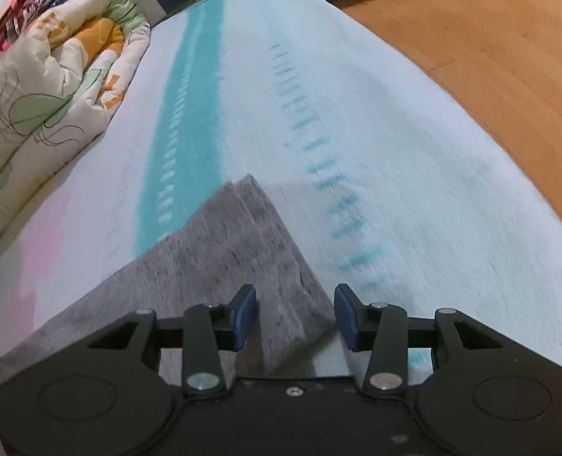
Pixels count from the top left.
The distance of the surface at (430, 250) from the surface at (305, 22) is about 34.8 cm.
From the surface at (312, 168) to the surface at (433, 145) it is 8.5 cm.
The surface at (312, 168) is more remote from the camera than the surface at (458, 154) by 5.1 cm.
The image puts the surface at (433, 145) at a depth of 17.6 cm.
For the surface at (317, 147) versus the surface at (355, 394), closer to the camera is the surface at (355, 394).
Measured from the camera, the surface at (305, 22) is 34.6 cm away.
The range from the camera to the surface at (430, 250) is 14.8 cm.
